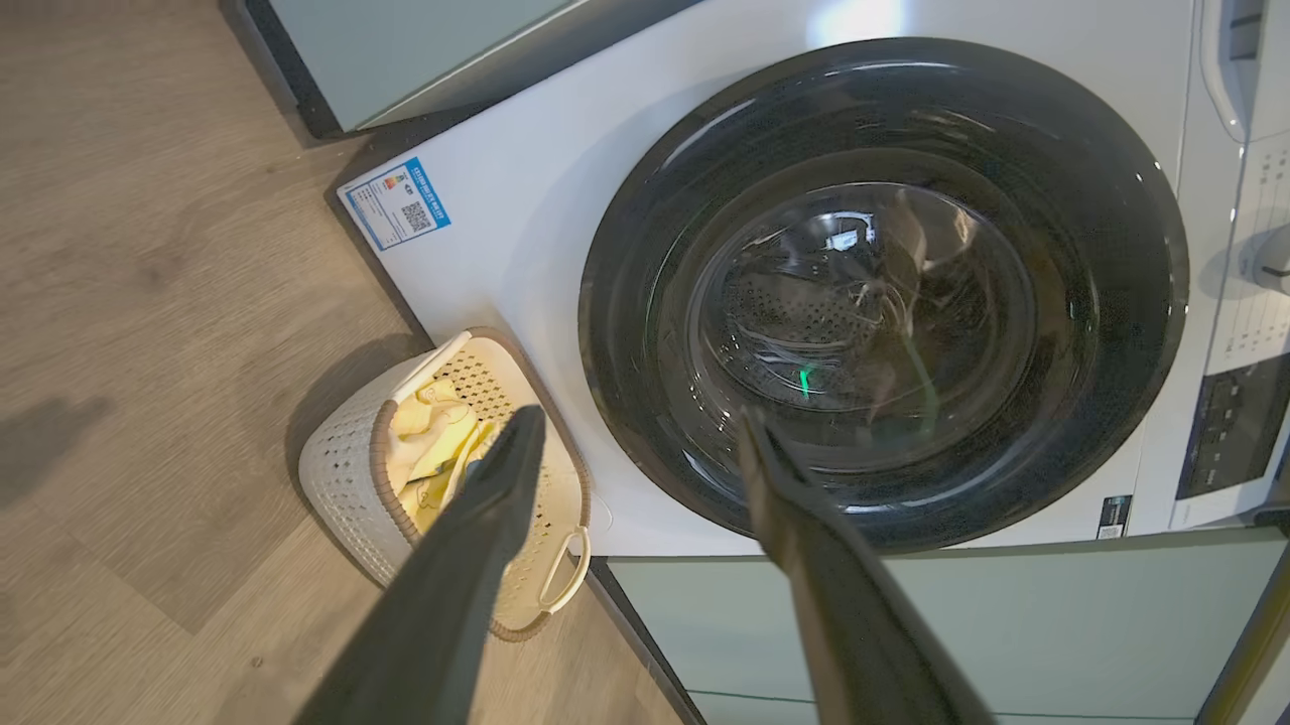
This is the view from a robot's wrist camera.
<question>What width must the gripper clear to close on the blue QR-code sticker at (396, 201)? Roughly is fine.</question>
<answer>Maybe 7 centimeters.</answer>
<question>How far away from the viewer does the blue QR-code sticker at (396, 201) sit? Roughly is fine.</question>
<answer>51 centimeters.</answer>
